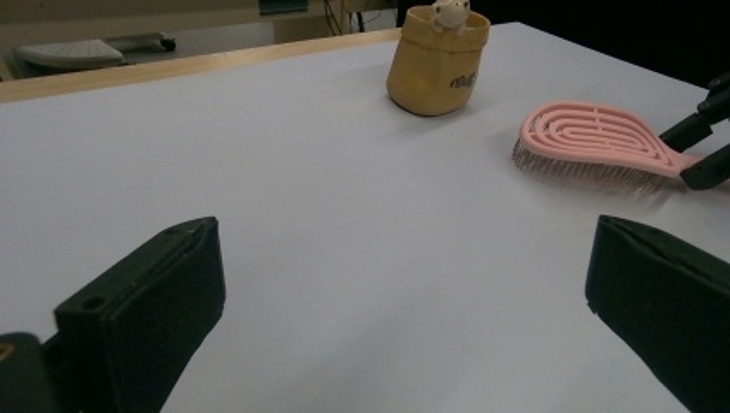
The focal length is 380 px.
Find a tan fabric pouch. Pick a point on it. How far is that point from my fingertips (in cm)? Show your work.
Where the fingertips would meet: at (397, 231), depth ≈ 11.4 cm
Tan fabric pouch: at (434, 67), depth ≈ 31.3 cm
Forward = object depth - fingertip depth = 31.3 - 11.4 = 19.9 cm
Right of the fingertips ≈ 4.9 cm
Down from the fingertips ≈ -12.4 cm
Total distance = sqrt(forward^2 + right^2 + down^2) = sqrt(19.9^2 + 4.9^2 + (-12.4)^2) = 24.0 cm
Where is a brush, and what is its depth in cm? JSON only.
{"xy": [586, 141], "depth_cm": 27.5}
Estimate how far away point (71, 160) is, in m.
0.244
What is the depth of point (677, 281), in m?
0.068
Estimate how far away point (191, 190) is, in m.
0.235
